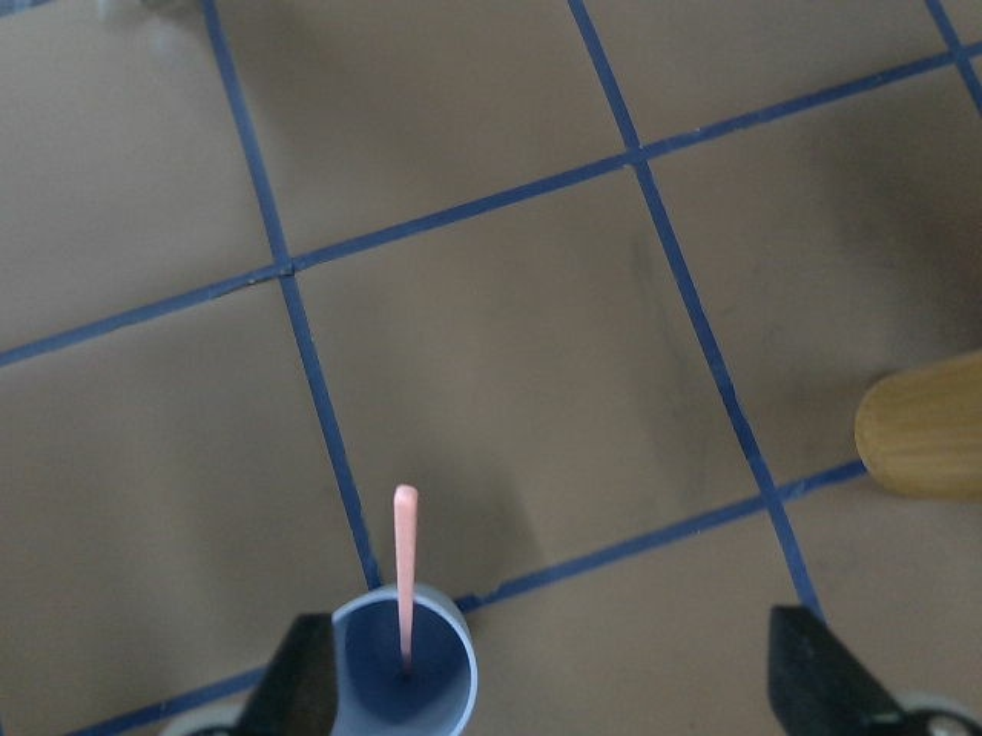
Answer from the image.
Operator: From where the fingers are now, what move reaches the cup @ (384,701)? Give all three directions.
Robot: Approximately 0.072 metres left, 0.146 metres down and 0.209 metres forward.
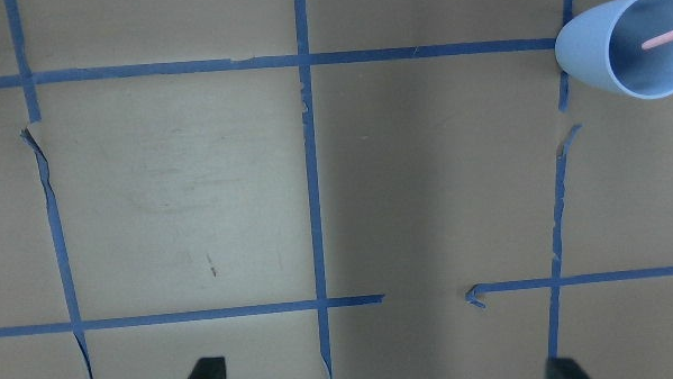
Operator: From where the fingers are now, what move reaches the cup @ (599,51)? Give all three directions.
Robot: Approximately 0.177 metres right, 0.129 metres up and 0.242 metres forward.
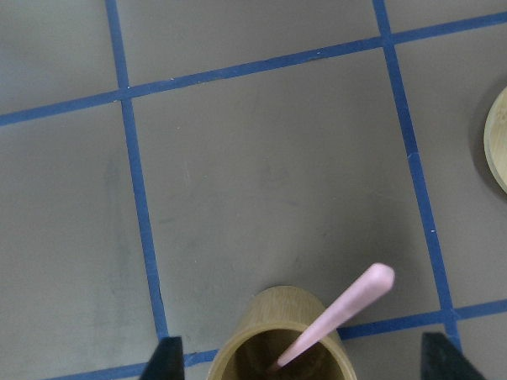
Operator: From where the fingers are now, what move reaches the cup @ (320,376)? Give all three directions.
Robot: Approximately 0.025 metres right, 0.087 metres down and 0.123 metres forward.
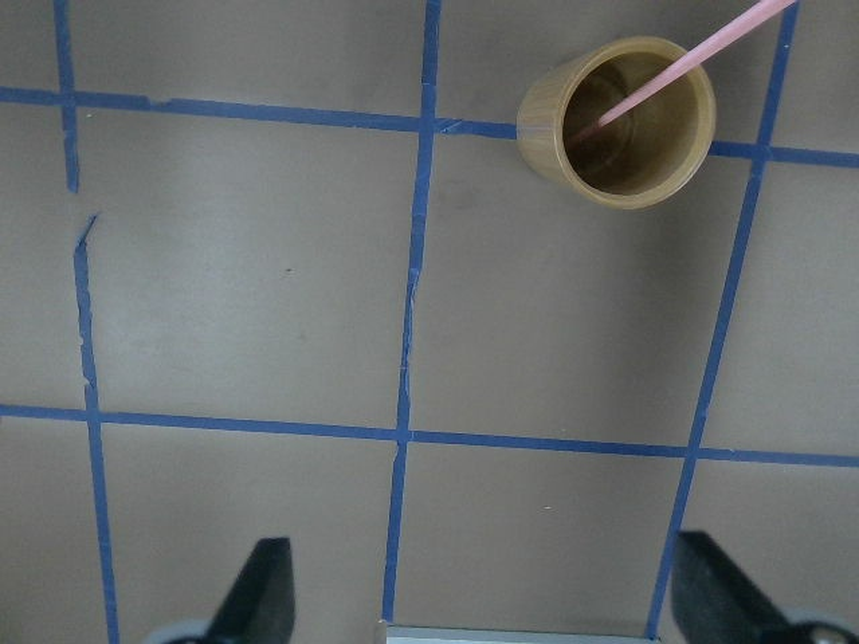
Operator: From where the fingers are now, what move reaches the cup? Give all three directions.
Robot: Approximately 0.117 metres right, 0.134 metres up and 0.242 metres forward.
